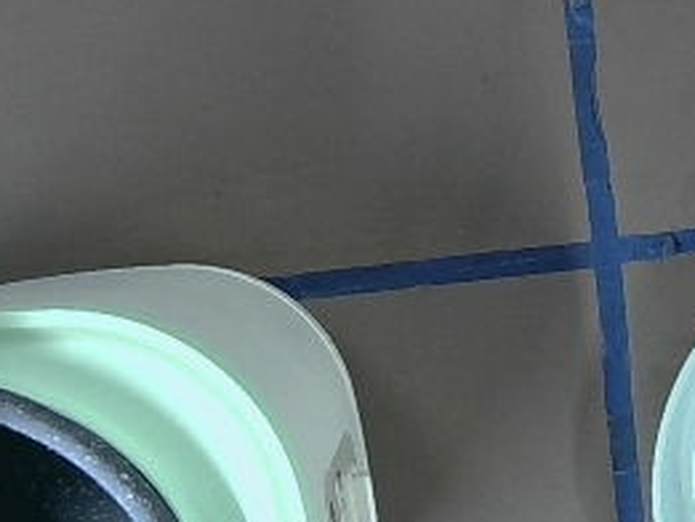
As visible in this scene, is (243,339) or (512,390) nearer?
(243,339)

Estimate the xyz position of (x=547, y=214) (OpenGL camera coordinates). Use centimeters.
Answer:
(7.3, 1.7, -45.1)

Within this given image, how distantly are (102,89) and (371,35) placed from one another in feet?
0.328

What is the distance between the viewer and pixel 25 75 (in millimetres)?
473

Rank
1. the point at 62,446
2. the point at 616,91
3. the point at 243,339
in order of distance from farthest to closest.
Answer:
the point at 616,91 → the point at 243,339 → the point at 62,446

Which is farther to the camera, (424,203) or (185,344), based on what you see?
(424,203)

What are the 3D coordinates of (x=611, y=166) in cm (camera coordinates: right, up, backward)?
(9.6, 3.5, -44.5)

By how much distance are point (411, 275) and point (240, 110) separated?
3.39 inches

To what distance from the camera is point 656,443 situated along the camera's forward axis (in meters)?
0.455

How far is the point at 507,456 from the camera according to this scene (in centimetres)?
46.4

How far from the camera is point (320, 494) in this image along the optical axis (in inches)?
13.38

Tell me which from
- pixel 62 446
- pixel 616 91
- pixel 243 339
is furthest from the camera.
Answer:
pixel 616 91

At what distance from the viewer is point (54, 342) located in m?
0.304

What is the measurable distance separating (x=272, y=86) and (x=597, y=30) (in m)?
0.120

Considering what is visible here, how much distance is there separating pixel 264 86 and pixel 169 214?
59 millimetres

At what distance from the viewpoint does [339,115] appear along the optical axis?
1.503 ft

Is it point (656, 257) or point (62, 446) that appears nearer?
point (62, 446)

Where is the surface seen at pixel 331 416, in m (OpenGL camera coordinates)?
(-0.005, -0.049, -0.393)

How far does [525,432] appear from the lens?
46.2 cm

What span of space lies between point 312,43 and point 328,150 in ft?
0.126

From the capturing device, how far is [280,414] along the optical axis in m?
0.329

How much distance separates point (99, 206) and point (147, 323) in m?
0.169

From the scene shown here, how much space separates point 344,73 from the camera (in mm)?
456
